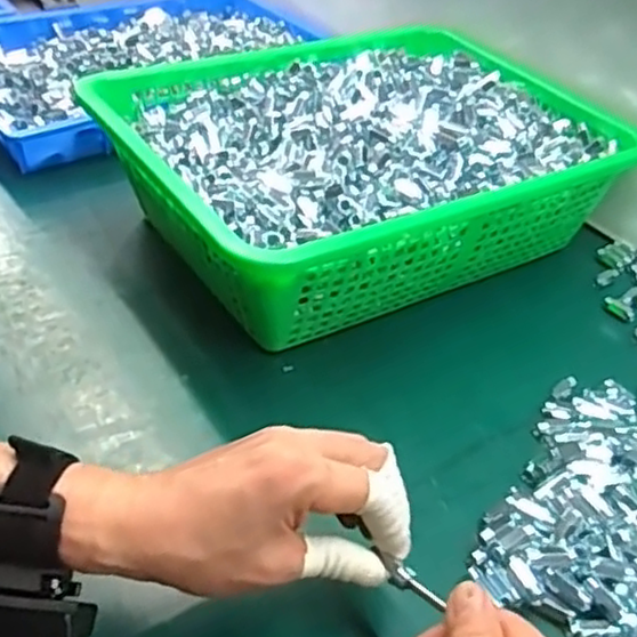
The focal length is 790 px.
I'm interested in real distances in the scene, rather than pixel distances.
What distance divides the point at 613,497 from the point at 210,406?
26.7cm

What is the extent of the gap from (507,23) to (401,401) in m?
0.417

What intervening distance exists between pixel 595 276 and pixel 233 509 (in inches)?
17.53

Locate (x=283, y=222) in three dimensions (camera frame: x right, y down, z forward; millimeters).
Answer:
(-24, -68, 564)

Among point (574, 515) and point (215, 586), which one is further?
point (574, 515)

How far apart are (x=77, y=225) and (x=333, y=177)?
247 millimetres

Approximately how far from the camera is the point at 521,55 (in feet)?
2.492

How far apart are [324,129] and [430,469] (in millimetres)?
302

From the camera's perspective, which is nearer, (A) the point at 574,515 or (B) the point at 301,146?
(A) the point at 574,515

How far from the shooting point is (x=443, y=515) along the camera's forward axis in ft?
1.562

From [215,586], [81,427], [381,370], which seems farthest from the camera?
[381,370]

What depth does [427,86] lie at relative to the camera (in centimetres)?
70.5

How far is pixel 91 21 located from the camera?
0.982m

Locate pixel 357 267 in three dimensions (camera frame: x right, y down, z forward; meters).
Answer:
(0.027, -0.034, 0.540)

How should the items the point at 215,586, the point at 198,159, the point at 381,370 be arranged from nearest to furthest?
the point at 215,586
the point at 381,370
the point at 198,159

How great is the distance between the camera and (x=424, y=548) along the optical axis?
454 millimetres

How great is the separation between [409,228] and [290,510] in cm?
23.6

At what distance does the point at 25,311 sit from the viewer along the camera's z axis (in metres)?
0.602

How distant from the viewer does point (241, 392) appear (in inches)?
21.74

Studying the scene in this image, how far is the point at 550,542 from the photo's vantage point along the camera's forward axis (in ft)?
1.464

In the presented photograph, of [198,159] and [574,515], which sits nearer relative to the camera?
[574,515]

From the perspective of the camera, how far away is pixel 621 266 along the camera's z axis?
689 mm

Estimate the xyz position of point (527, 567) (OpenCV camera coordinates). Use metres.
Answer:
(0.115, 0.138, 0.429)
